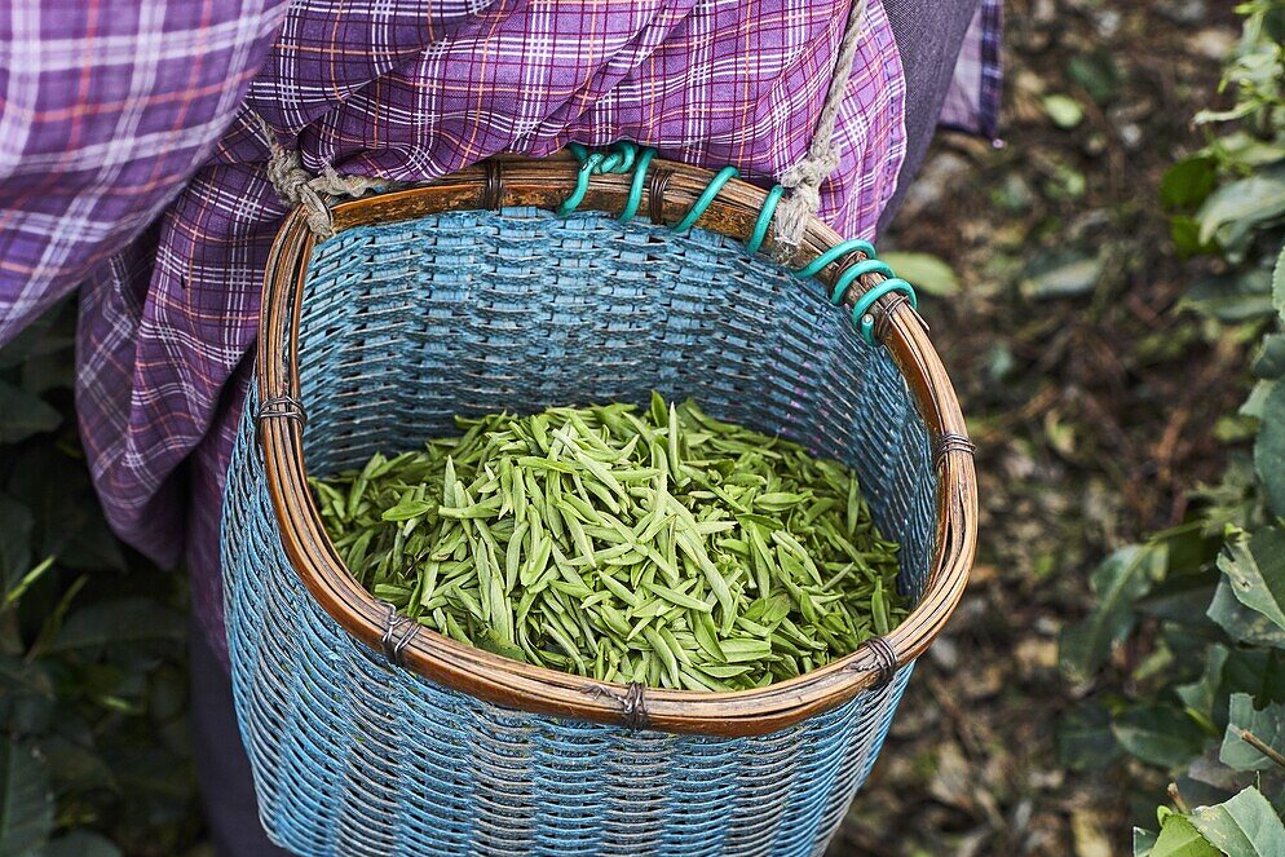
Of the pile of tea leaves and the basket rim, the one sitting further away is the pile of tea leaves.
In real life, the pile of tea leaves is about 0.247 m long.
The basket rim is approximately 0.287 m in width.
